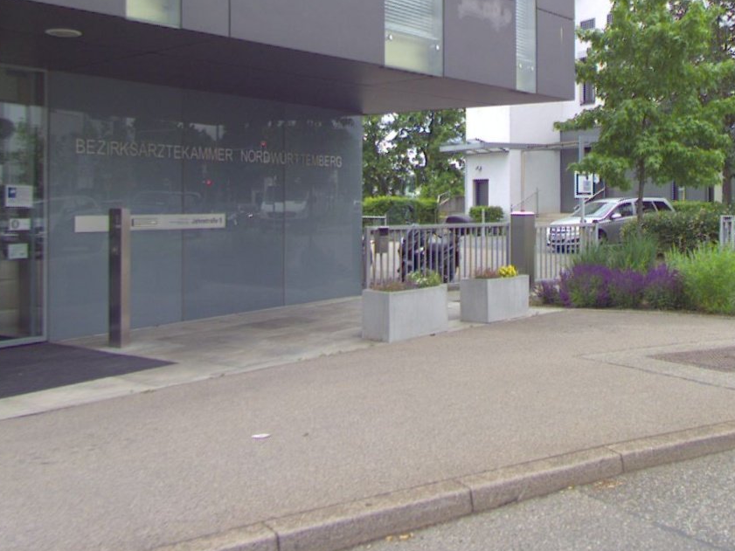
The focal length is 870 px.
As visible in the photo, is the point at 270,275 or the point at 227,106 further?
the point at 270,275

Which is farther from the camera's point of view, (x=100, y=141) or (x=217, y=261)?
(x=217, y=261)

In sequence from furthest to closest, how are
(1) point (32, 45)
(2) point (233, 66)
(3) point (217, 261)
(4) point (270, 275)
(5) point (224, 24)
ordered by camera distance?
(4) point (270, 275) > (3) point (217, 261) > (2) point (233, 66) > (1) point (32, 45) > (5) point (224, 24)

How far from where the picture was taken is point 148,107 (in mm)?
10034

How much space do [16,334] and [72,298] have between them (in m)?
0.70

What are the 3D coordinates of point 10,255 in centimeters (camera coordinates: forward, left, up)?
(875, 357, 20)

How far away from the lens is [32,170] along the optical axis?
29.6 feet

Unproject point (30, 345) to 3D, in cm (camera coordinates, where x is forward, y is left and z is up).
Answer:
(884, 338, -66)

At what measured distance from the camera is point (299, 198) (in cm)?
1232

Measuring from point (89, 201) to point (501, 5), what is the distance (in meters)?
5.21

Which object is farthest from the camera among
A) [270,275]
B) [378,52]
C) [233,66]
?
[270,275]

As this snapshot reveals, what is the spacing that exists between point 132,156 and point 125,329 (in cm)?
212

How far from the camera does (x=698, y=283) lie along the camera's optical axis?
11180 mm

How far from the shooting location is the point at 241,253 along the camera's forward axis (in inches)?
450

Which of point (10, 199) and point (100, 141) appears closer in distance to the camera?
point (10, 199)

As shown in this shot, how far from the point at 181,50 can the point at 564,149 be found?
28401 mm

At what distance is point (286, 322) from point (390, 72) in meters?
3.05

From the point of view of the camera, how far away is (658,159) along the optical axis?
13100 millimetres

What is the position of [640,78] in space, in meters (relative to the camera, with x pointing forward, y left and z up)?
(13.83, -4.44, 3.09)

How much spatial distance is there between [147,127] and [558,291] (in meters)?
6.37

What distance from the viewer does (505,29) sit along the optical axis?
10176mm

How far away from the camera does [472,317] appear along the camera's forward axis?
10.5 m

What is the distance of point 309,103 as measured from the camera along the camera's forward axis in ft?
40.8
